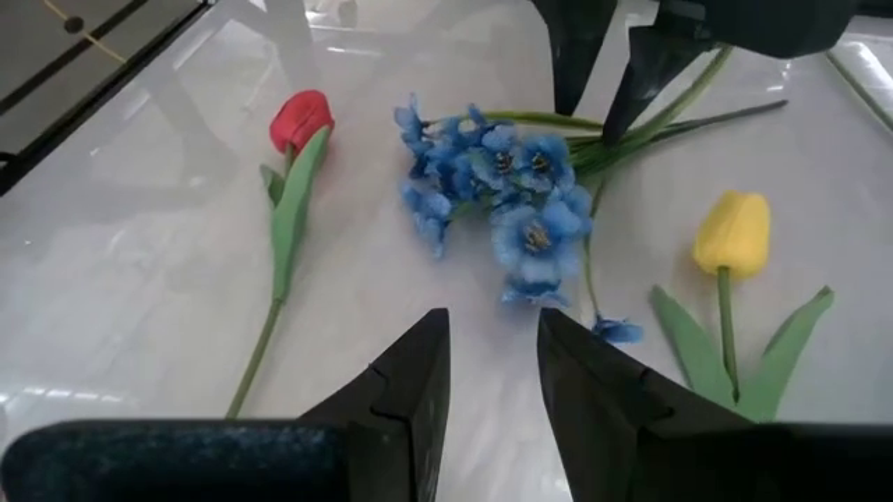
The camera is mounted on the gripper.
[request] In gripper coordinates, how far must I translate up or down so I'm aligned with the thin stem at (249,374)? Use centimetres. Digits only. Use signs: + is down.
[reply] 7
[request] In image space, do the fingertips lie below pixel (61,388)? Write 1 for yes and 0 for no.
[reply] 0
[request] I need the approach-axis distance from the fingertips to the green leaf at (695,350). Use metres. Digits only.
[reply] 0.08
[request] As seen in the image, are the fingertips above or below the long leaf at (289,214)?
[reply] below
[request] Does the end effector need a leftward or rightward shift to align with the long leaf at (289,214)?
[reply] left
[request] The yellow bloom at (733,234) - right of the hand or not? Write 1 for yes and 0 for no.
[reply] 1
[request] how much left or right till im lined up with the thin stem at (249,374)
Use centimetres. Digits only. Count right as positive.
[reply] -10
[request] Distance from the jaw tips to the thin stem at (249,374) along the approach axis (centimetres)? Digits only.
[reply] 8
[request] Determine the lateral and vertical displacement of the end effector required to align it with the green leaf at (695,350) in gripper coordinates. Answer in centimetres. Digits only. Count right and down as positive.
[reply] [10, 6]
